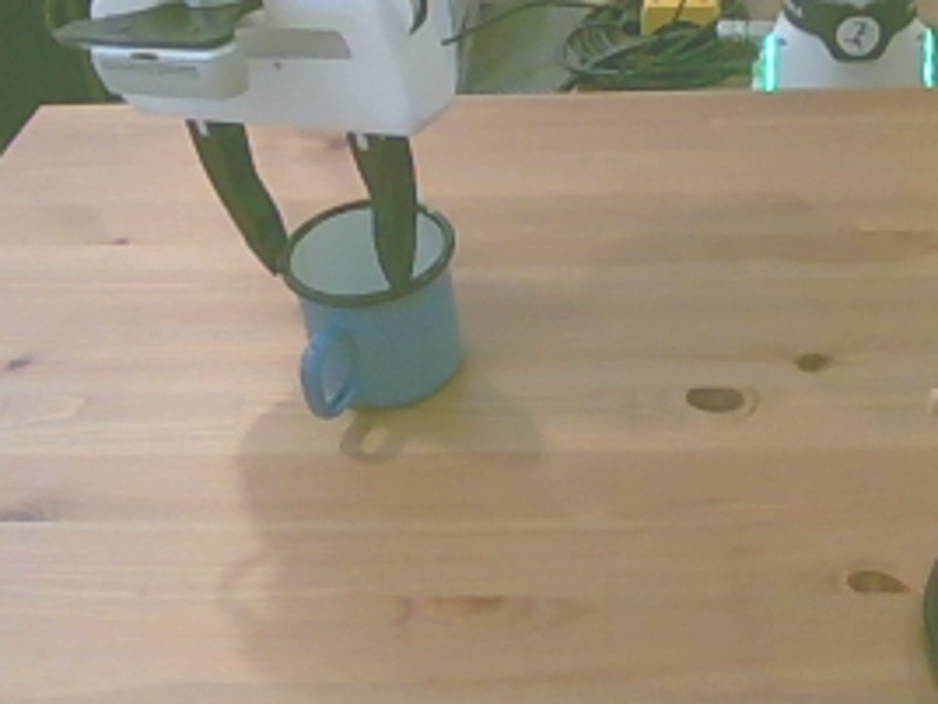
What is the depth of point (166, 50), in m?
0.695
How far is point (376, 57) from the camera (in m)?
0.630
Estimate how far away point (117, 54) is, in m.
0.713
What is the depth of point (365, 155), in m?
0.678
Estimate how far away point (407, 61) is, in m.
0.633
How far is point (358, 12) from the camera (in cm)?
62.2
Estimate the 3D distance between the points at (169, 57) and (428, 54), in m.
0.149
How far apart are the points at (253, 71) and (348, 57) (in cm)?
6.4
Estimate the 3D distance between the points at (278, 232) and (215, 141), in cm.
6.8
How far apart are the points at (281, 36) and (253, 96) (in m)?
0.043
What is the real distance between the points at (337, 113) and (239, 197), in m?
0.113
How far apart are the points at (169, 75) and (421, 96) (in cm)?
15.3
